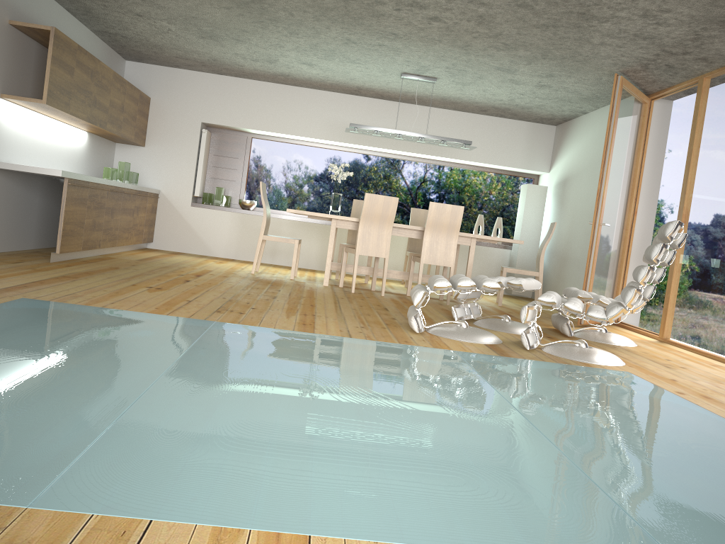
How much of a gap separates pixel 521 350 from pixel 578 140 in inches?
185

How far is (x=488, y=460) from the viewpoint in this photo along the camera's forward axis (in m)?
1.95

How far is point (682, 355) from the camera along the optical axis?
197 inches

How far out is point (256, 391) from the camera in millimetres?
2358

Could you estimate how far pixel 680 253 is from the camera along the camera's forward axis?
570 centimetres

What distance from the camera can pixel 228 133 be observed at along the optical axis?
8.91m

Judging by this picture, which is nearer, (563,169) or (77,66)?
(77,66)

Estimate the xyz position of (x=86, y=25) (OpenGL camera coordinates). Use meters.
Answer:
(-3.03, 2.49, -6.88)

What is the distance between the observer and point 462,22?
17.0 feet

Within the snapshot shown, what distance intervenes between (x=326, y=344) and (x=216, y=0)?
353 cm

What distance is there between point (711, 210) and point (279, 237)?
4188mm

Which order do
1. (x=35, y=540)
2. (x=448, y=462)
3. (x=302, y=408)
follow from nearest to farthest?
(x=35, y=540)
(x=448, y=462)
(x=302, y=408)

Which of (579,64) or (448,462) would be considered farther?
(579,64)

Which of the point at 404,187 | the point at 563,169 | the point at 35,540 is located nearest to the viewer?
the point at 35,540

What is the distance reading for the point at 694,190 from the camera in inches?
221

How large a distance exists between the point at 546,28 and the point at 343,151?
440cm

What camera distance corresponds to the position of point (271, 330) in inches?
144

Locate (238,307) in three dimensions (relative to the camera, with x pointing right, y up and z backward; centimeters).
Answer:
(-87, -38, -437)

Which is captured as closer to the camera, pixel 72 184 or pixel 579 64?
pixel 72 184

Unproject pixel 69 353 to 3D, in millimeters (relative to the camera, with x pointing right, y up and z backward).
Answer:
(-1180, -405, -2529)

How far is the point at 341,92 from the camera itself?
8.54 metres

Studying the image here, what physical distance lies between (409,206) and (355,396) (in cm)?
684

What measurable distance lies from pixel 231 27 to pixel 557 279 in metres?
4.94
